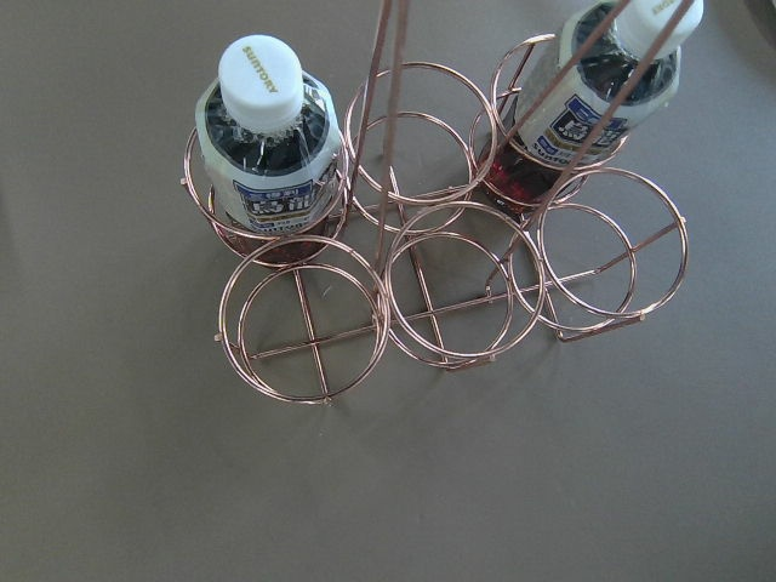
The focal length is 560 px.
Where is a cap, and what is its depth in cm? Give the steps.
Pixel: (260, 69)
Endpoints: (260, 35), (260, 132)
Size in the image = 132 - 35 = 97 px
Physical size ≈ 3.4 cm
Distance = focal length * physical size / size in the image = 560 * 3.4 / 97 = 19.6 cm
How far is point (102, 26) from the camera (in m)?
0.433
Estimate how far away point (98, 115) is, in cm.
41.8
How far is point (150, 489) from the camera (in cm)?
36.9
